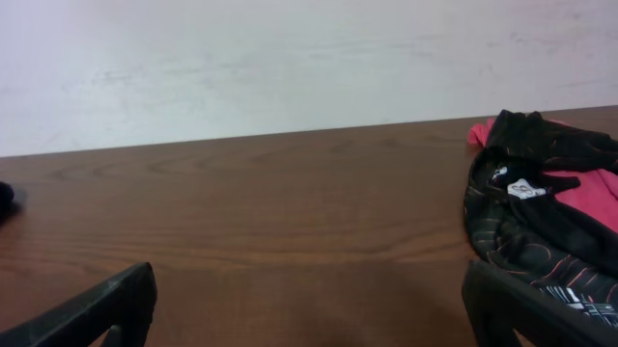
Q: How far back from the lens is the pale wall at (289, 58) (millimetres)?
A: Its depth is about 541 mm.
Q: distance from camera to the spot at pixel (528, 16) (millimetres)?
A: Depth: 496 mm.
Q: What's the camera depth reading for the spot at pixel (102, 141) (millimetres)?
A: Estimated at 657 mm.
Q: Distance of the spot at pixel (131, 161) from the lens (millimetres)?
A: The spot at pixel (131, 161) sits about 590 mm away.
Q: Who's farther from the camera here, the spot at pixel (49, 34) or the spot at pixel (46, 293)?
A: The spot at pixel (49, 34) is further.
Q: what depth is the spot at pixel (382, 82) at
[millimetres]
A: It's roughly 552 mm from the lens.
Q: Check: the spot at pixel (29, 27) nearer than 1000 mm to camera? (yes/no)
A: yes
Q: Next, the distance between the spot at pixel (528, 16) and the pale wall at (289, 58). [millimetres]
A: Somewhere around 391 mm.
